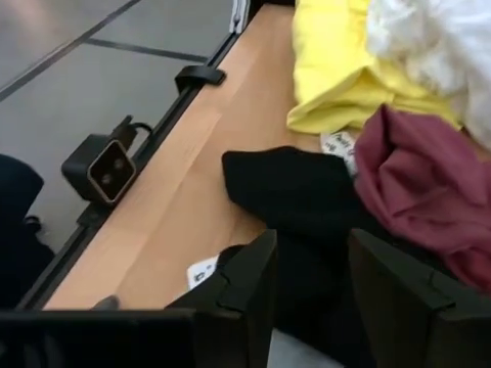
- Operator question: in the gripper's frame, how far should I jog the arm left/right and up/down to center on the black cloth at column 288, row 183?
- 3 mm left and 36 mm down.
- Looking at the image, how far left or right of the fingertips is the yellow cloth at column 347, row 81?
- 56 mm right.
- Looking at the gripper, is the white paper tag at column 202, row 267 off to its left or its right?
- Left.
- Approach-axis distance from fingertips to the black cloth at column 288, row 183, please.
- About 156 mm.
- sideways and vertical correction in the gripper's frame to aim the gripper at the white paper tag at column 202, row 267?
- 71 mm left and 94 mm down.
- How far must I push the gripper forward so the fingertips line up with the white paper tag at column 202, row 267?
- About 124 mm.
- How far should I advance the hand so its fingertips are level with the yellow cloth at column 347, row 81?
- About 247 mm.
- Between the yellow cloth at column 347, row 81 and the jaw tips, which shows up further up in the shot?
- The yellow cloth at column 347, row 81.
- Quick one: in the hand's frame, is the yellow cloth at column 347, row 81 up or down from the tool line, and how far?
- 38 mm up.
